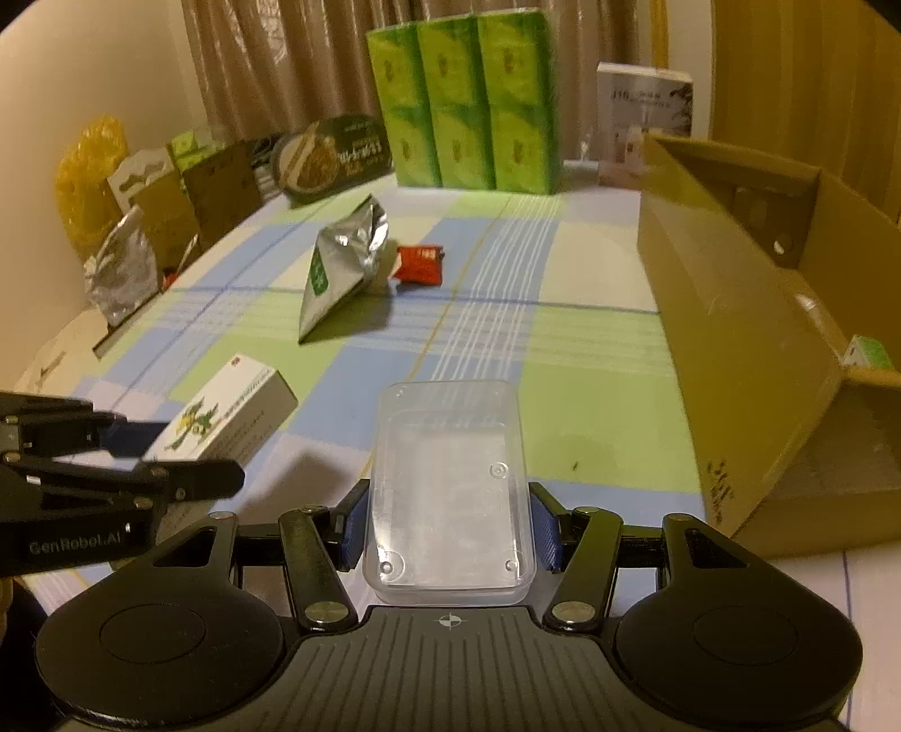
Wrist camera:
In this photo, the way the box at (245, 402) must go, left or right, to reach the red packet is right.
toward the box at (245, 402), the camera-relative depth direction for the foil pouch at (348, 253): closer
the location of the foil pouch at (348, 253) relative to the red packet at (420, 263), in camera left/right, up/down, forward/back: 2.5 in to the left, 0.1 in up and 1.2 in back
